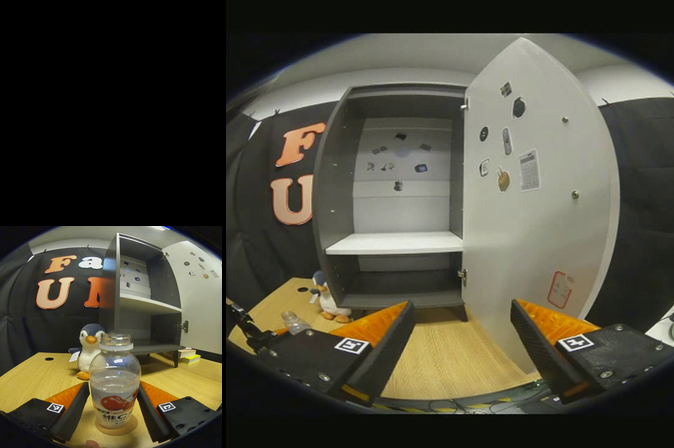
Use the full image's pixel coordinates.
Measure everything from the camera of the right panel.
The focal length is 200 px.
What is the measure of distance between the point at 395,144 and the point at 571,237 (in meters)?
0.835

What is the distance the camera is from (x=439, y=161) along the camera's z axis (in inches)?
32.82

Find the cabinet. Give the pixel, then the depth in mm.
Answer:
(396, 205), 831 mm

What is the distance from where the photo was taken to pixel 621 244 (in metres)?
0.740

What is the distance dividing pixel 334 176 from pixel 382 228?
353 mm

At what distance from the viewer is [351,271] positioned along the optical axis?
753 mm

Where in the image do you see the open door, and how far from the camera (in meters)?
(540, 205), 0.214 meters

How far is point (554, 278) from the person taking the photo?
0.620 ft

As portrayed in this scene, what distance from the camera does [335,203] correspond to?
60.3cm

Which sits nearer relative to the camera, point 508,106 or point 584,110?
point 584,110

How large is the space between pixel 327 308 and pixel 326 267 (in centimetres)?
25.6

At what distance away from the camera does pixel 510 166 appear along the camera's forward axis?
28.2cm

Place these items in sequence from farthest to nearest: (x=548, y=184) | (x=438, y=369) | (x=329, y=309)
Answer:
(x=329, y=309) → (x=438, y=369) → (x=548, y=184)

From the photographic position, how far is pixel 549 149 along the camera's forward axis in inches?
7.41

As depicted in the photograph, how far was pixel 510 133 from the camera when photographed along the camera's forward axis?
27.3 centimetres

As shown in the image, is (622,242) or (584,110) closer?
(584,110)

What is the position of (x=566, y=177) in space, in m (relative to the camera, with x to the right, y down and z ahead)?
(0.114, -0.053, 0.166)

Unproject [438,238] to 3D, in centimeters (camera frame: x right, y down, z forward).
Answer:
(-4.1, 5.6, 70.1)

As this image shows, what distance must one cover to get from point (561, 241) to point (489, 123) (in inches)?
12.36
